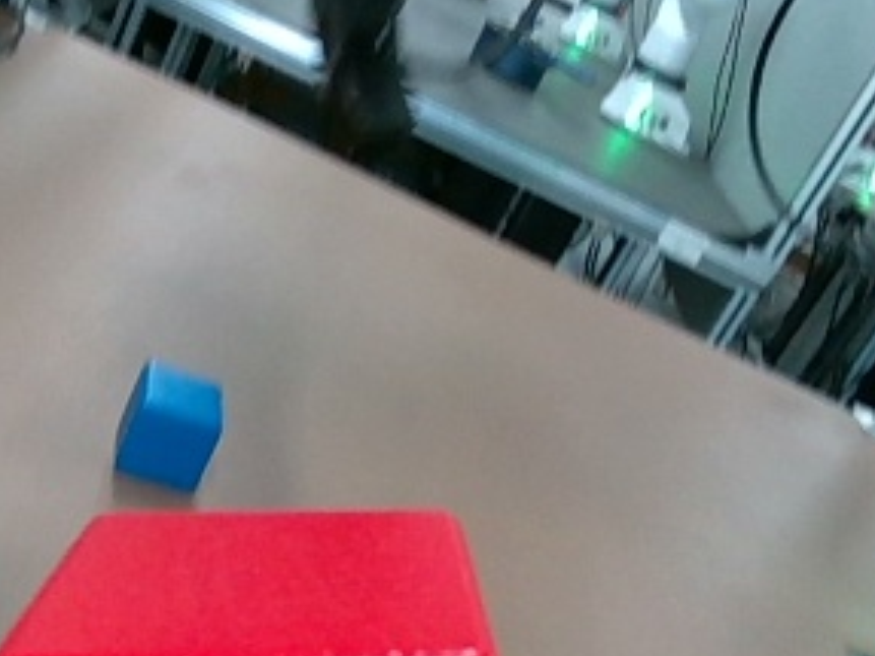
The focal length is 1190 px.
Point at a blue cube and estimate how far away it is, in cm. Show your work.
Position in the image: (175, 416)
Opposite edges: (154, 480), (188, 376)
Apparent size = √((188 − 154)² + (480 − 376)²) = 109 px
Real size ≈ 6.4 cm
Distance = focal length × real size / apparent size = 1190 × 6.4 / 109 = 69.9 cm
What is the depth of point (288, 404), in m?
0.846
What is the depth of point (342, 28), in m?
0.541
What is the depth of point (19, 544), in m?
0.600
